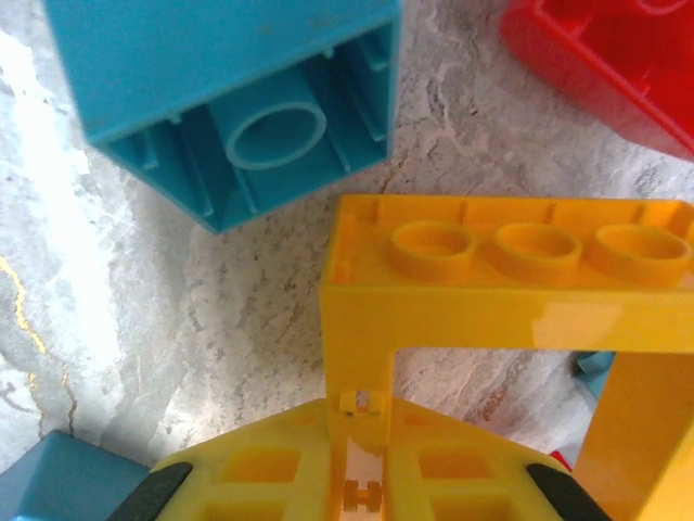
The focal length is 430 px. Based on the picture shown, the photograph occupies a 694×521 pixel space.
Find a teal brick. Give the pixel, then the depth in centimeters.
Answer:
(239, 102), 4.9 centimeters

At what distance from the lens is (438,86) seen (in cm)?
7.6

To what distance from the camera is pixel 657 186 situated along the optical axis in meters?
0.101

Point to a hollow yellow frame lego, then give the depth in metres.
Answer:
[499,293], 0.055 metres

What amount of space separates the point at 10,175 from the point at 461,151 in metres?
0.077

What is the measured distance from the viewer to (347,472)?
0.236ft

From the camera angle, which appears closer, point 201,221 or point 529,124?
point 201,221

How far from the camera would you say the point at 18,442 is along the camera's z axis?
9.1 cm

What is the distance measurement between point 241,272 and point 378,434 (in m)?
0.040

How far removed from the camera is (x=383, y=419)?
65mm

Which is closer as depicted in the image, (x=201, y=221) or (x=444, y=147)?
(x=201, y=221)

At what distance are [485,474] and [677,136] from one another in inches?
2.36

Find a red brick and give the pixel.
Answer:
[607, 55]

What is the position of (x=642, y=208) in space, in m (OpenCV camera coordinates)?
(0.052, -0.009, 0.076)

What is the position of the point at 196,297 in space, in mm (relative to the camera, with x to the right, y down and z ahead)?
(-31, 7, 85)

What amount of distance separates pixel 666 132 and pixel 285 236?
66 millimetres

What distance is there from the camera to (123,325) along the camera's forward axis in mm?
83

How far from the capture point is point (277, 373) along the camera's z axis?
100 mm

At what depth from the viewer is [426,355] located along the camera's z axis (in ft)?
0.360
